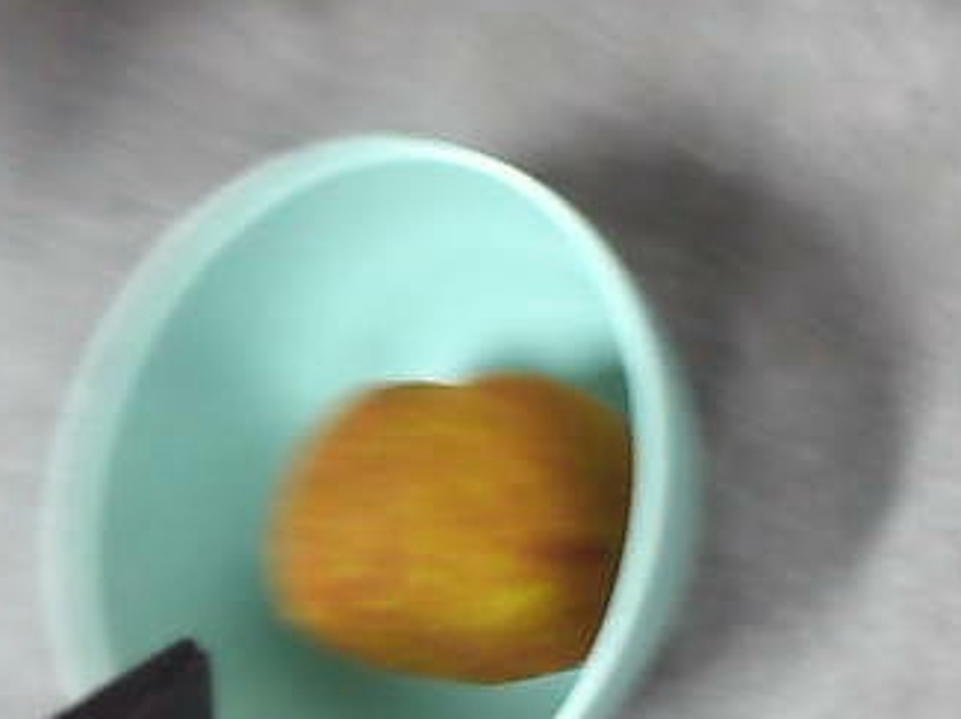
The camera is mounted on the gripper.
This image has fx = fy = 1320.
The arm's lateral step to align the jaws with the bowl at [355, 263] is 4.7 cm to the left.
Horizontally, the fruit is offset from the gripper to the left.
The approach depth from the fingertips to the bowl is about 14.0 cm.
